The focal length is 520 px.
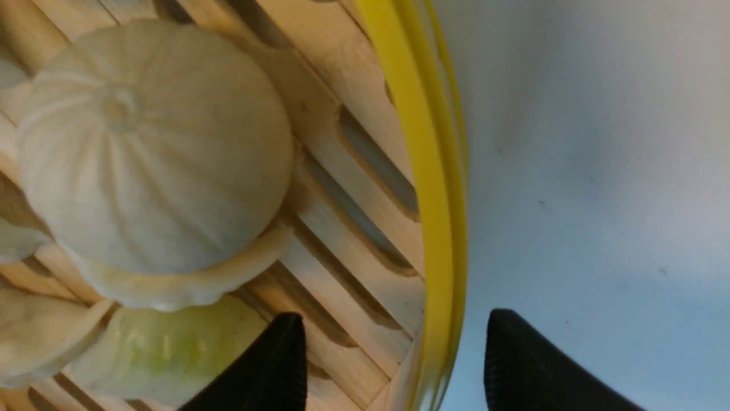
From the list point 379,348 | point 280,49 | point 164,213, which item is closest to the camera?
point 164,213

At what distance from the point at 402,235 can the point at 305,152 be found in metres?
0.03

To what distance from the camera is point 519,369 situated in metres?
0.09

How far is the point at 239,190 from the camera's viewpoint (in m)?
0.10

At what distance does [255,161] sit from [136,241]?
2.6 cm

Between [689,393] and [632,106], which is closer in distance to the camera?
[632,106]

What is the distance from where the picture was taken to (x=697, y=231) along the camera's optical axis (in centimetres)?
14.4

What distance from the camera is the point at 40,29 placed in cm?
12.4

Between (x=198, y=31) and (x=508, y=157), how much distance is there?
3.38 inches

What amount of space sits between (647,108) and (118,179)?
125 mm

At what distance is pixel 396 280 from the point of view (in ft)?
0.45

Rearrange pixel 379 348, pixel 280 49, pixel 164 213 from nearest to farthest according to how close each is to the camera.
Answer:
pixel 164 213 → pixel 280 49 → pixel 379 348

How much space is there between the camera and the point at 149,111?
0.286ft

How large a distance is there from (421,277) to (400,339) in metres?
0.02

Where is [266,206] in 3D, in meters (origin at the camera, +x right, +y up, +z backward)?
(-0.022, 0.002, -0.105)

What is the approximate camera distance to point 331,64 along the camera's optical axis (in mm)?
116

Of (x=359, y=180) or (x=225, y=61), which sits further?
(x=359, y=180)

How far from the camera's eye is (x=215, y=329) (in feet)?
0.43

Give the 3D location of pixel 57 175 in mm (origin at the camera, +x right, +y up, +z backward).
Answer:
(-54, 7, -89)

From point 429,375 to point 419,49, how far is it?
65mm

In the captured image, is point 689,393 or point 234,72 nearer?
point 234,72

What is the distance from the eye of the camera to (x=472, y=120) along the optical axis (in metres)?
0.14

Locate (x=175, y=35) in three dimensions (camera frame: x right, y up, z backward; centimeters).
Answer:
(-3.7, 3.3, -9.7)
